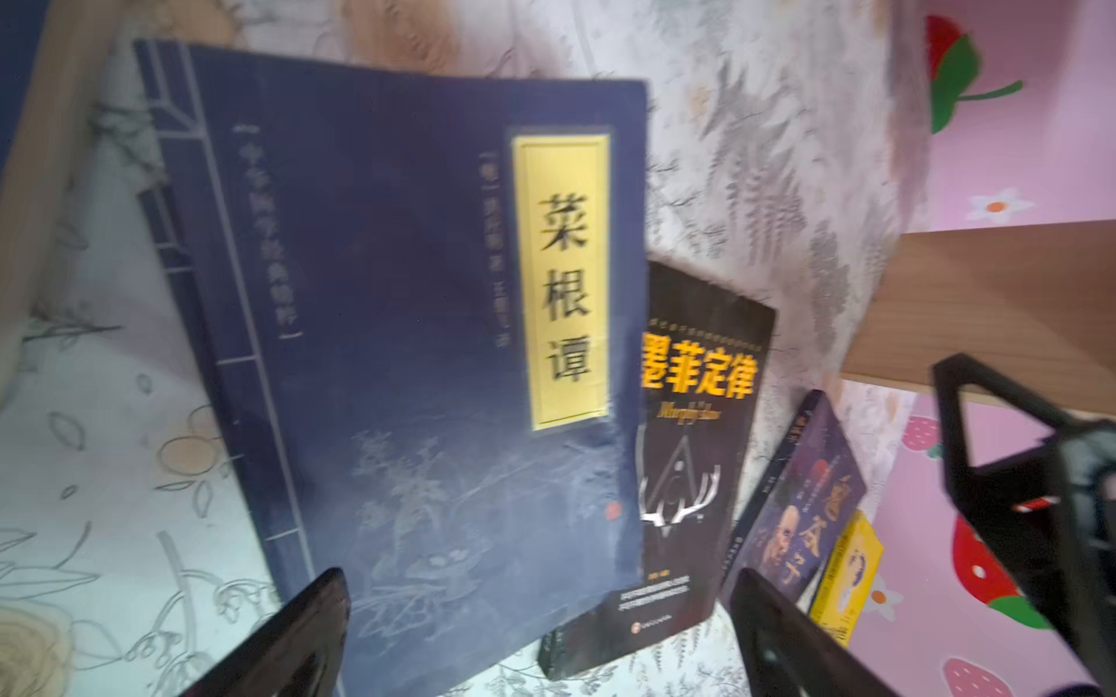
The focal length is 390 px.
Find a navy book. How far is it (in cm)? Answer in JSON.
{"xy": [393, 332], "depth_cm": 11.9}
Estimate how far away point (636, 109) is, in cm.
12.6
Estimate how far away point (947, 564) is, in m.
0.61
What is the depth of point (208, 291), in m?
0.10
